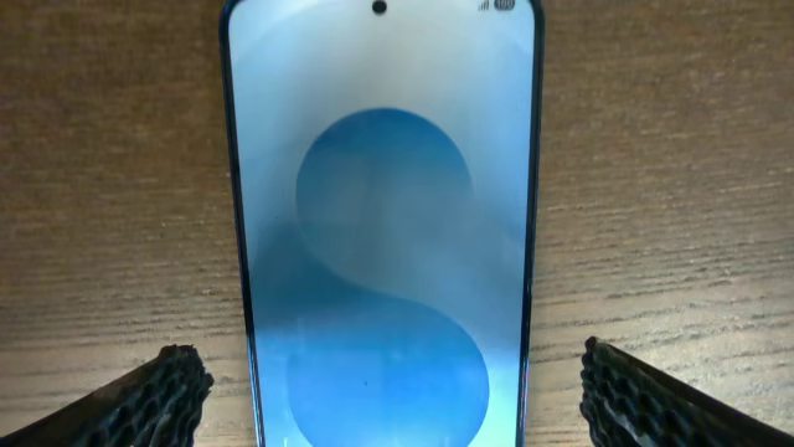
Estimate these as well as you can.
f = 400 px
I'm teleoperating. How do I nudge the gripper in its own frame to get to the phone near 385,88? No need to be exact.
0 inches to the left, 2 inches up, 1 inch forward.
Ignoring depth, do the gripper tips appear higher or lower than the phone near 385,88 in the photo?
In the photo, the gripper tips appear lower than the phone near 385,88.
